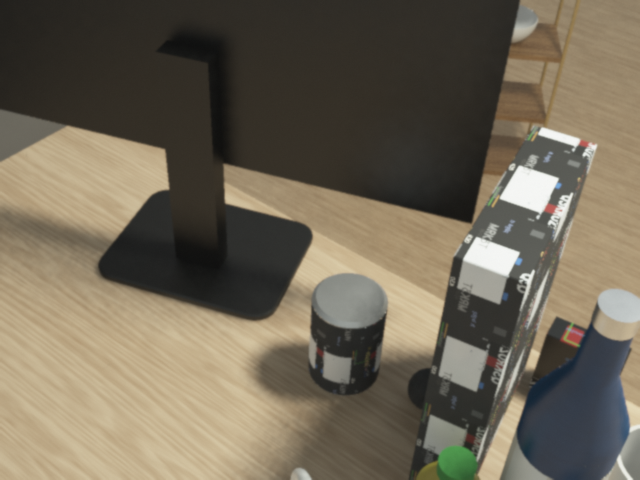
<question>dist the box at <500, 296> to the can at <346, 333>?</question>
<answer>about 0.230 m</answer>
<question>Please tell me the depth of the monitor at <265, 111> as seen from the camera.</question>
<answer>about 0.836 m</answer>
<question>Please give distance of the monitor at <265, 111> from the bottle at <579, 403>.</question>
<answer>about 0.422 m</answer>
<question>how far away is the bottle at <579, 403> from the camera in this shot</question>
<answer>about 0.581 m</answer>
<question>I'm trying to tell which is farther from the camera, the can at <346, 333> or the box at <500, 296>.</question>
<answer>the can</answer>
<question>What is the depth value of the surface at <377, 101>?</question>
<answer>about 0.785 m</answer>
